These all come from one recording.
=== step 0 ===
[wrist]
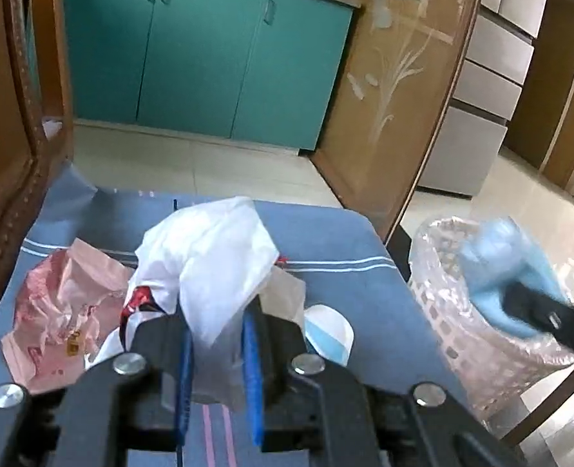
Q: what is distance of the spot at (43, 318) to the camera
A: around 0.22 m
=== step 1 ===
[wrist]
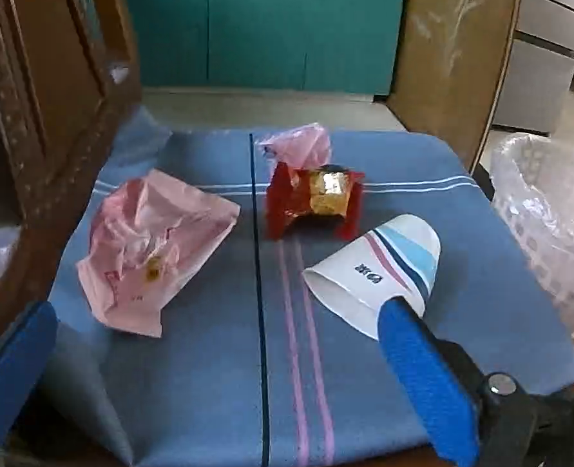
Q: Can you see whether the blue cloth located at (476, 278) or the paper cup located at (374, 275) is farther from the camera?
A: the blue cloth
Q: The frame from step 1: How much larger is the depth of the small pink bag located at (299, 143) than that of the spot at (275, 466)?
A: around 0.16 m
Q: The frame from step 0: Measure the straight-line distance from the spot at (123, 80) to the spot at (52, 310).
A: around 1.45 m
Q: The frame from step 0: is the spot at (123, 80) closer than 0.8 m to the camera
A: no
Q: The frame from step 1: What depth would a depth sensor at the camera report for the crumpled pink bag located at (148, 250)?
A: around 0.26 m
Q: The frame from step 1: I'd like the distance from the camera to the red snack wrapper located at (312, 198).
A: around 0.34 m
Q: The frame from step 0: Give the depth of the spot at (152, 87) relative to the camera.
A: around 1.47 m
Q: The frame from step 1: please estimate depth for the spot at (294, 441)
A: around 0.20 m
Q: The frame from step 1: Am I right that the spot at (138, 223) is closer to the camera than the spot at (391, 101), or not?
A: yes
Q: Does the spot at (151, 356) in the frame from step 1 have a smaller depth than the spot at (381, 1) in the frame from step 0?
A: yes
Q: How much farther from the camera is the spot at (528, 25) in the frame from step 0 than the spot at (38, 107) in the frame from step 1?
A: 1.39 m
